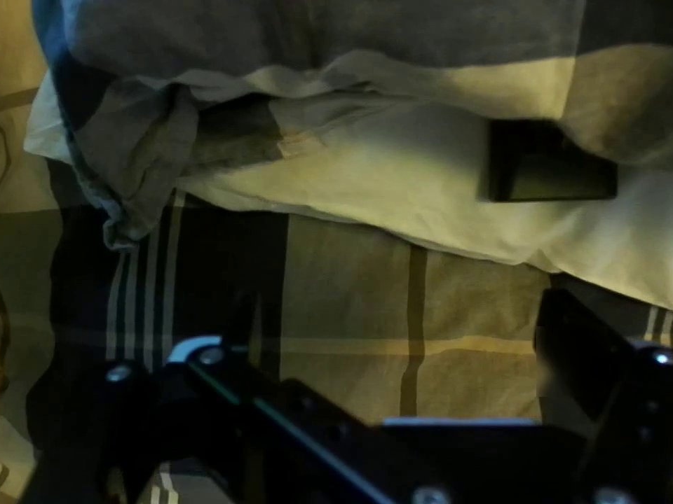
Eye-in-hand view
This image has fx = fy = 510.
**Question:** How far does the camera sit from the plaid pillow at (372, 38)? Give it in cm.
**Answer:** 13.9 centimeters

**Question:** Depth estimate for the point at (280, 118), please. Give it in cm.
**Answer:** 22.8 centimeters

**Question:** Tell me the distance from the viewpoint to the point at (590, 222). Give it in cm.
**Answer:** 26.7 centimeters

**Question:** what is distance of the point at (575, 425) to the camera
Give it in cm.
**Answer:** 30.9 centimeters

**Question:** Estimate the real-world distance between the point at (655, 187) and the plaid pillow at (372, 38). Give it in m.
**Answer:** 0.189 meters

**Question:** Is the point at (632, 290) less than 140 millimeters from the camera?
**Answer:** no

